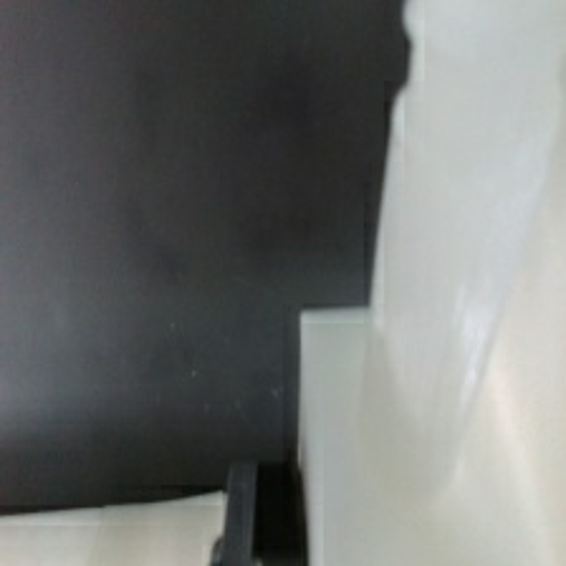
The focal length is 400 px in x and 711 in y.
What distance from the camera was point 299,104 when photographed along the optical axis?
11.9cm

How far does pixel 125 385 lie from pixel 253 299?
0.05 meters

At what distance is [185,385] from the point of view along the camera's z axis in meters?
0.15

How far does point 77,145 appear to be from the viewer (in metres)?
0.12

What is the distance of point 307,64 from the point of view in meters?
0.12

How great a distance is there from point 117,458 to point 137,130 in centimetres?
8.0

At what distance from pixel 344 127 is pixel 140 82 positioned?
61mm

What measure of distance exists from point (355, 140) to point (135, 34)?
66 millimetres

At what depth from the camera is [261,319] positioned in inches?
5.60

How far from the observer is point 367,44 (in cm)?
11.5

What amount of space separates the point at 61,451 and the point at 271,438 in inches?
3.23

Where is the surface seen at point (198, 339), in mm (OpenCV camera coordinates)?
(-32, 12, 143)

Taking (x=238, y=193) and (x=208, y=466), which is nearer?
(x=238, y=193)

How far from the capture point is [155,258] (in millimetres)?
132

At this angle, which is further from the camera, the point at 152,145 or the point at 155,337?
the point at 155,337

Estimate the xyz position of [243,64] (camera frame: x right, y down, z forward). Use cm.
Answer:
(-1.2, -3.5, 11.4)

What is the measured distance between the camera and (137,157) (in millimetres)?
121

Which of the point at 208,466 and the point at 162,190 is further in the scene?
the point at 208,466

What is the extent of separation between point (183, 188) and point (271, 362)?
0.160 feet

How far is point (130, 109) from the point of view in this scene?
117 mm

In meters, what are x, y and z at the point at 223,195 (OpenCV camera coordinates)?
(-0.020, -0.015, 0.127)
